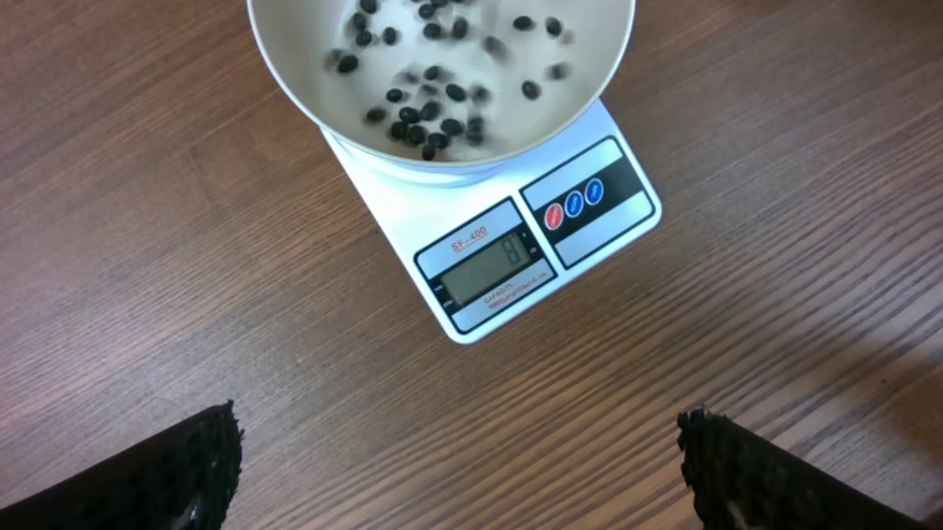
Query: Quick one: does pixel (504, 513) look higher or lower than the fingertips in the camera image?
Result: lower
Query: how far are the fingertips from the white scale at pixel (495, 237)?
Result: ~7.5 inches
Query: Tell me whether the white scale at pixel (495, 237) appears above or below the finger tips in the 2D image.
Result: above
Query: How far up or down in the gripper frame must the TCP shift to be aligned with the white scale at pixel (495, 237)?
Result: down by 1.4 inches
